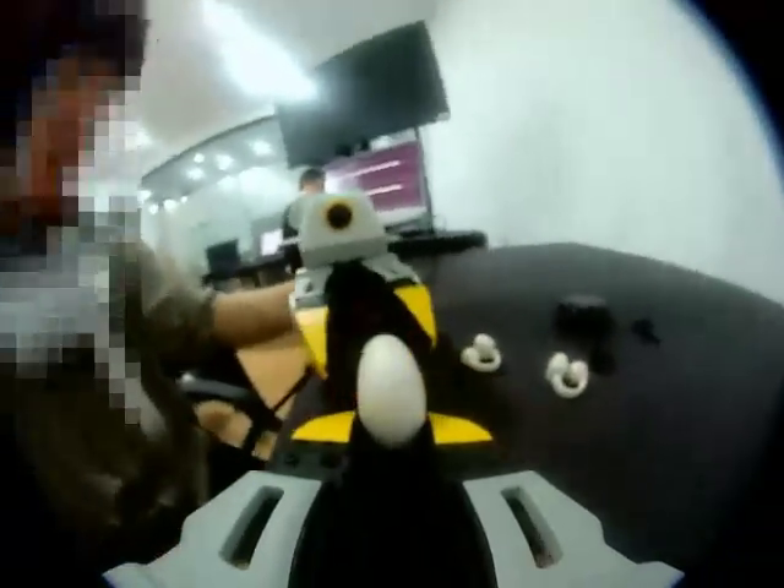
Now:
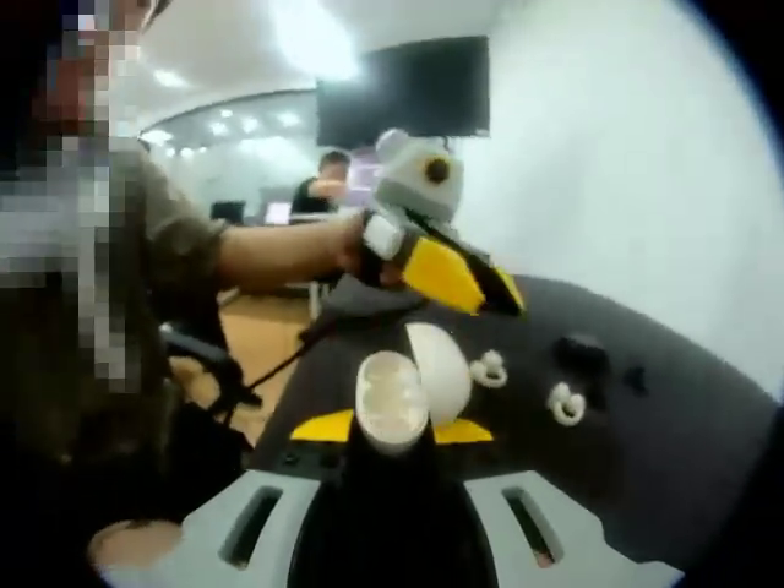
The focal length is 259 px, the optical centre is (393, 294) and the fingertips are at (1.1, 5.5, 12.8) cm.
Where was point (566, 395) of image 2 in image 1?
[565, 366]
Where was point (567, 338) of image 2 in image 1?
[564, 303]
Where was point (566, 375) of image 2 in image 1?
[566, 342]
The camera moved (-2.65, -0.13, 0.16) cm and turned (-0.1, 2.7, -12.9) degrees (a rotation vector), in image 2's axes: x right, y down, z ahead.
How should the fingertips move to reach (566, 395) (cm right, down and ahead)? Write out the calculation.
Same point in image 1: (565, 366)
Lens distortion: too large to triangulate
Depth: about 12.5 cm
Right of the camera: about 10.7 cm
Down from the camera: about 6.2 cm
Offset = (right, down, depth) - fingertips = (10.7, 6.2, 12.5) - (1.1, 5.5, 12.8) = (9.6, 0.7, -0.3) cm
If I closed now, would that point be between the fingertips? no
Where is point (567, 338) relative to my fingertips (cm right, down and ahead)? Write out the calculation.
Same point in image 1: (564, 303)
Lens distortion: too large to triangulate
Depth: about 20.4 cm
Right of the camera: about 16.6 cm
Down from the camera: about 4.2 cm
Offset = (right, down, depth) - fingertips = (16.6, 4.2, 20.4) - (1.1, 5.5, 12.8) = (15.5, -1.3, 7.6) cm
If I closed now, would that point be between the fingertips? no
